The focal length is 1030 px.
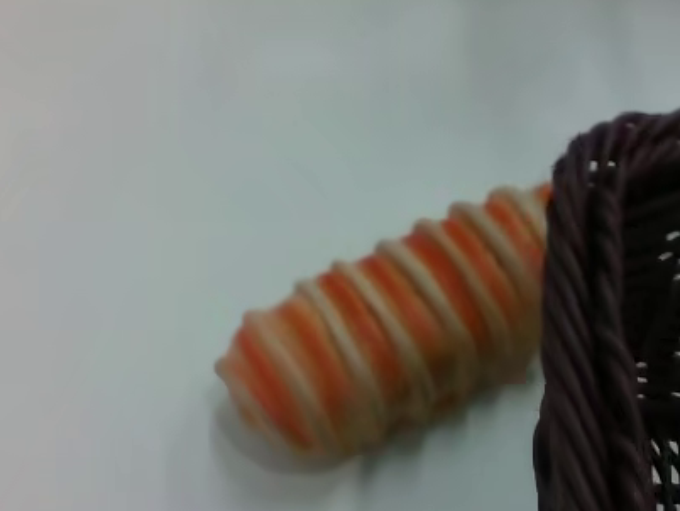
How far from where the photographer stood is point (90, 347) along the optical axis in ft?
1.078

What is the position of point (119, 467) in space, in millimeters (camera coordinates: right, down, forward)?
(-65, 63, 305)

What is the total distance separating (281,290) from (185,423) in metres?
0.057

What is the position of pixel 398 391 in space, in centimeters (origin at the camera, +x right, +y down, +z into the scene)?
(1.7, 3.9, 29.5)

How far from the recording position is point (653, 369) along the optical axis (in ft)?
0.966

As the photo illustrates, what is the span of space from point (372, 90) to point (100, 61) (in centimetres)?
10.5

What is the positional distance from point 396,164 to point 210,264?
80mm

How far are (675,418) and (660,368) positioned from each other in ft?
0.057

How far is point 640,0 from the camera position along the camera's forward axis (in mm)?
435

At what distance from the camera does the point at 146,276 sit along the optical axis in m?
0.345

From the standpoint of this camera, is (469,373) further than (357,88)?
No

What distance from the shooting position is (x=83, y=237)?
13.94 inches

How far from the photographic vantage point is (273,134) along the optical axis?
1.261ft

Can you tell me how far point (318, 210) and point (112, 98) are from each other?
0.093 meters

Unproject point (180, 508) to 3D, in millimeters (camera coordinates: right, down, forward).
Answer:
(-46, 74, 298)

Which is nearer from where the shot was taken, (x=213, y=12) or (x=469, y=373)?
(x=469, y=373)

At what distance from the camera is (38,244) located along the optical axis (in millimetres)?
352

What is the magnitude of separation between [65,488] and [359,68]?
0.197 m

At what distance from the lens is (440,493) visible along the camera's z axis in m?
0.303

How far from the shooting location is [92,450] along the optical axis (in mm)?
308
